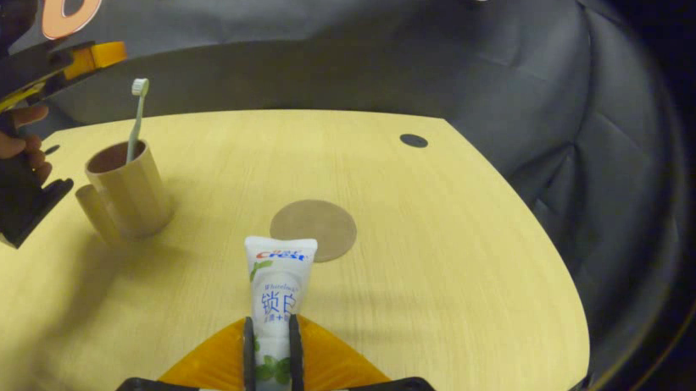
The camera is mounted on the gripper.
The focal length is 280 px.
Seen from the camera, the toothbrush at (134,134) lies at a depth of 21cm.
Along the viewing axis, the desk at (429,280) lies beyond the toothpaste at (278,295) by 11cm.
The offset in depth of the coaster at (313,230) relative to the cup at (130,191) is 9cm.
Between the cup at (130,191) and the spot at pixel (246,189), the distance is 15cm.
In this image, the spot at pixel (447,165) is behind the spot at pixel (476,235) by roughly 12cm.
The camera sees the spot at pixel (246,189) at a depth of 32cm.
